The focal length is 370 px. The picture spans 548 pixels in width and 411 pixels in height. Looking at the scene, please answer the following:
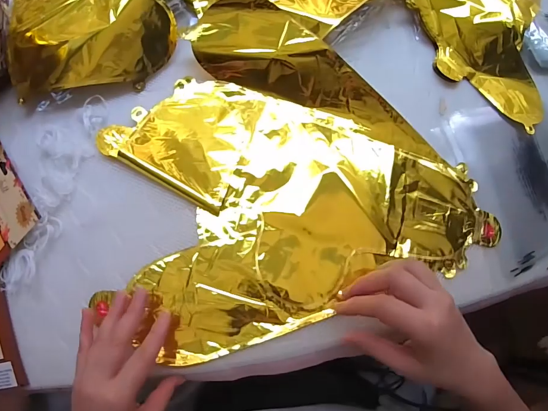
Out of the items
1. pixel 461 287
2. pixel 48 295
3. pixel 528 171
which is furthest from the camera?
pixel 528 171

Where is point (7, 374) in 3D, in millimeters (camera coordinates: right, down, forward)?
(-288, 173, 284)

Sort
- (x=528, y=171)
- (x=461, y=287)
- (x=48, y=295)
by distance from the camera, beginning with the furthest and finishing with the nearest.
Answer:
(x=528, y=171)
(x=461, y=287)
(x=48, y=295)

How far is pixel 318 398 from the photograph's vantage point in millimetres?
388

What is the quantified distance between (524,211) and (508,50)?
0.241 metres

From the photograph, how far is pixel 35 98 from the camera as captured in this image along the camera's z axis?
373 millimetres

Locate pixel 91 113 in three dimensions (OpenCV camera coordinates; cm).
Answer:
(-20.3, -10.7, 36.7)

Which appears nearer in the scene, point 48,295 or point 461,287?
point 48,295

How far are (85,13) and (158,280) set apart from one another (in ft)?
1.050

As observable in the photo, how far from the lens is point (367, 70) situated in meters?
0.417

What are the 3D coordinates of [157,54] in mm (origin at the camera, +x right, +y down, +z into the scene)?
(-133, -176, 383)

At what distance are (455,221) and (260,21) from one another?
306 mm

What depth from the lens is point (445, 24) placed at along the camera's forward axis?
425 millimetres

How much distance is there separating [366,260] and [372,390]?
205 mm

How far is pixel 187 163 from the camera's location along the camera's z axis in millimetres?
366

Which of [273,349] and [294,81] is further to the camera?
[294,81]

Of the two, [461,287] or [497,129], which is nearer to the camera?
[461,287]

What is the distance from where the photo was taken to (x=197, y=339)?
12.80 inches

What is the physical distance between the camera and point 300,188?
366 mm

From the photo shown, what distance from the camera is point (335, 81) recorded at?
378 mm

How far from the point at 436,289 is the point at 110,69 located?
39.4cm

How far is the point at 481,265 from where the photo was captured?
0.362 m

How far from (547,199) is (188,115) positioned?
1.516ft
